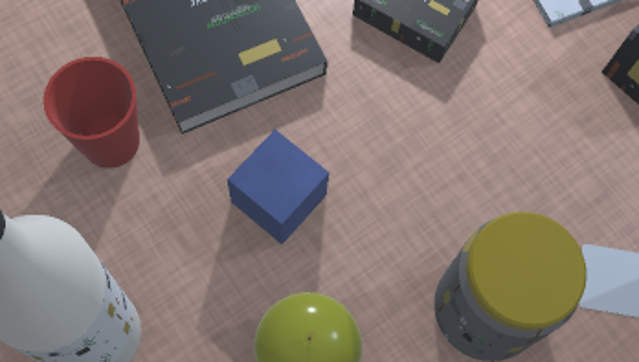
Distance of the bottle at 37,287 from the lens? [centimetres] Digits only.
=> 48.2
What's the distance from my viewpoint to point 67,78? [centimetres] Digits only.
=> 68.5
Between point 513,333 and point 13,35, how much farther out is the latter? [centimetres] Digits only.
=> 18.7
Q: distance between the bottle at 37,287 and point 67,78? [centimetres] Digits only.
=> 24.8
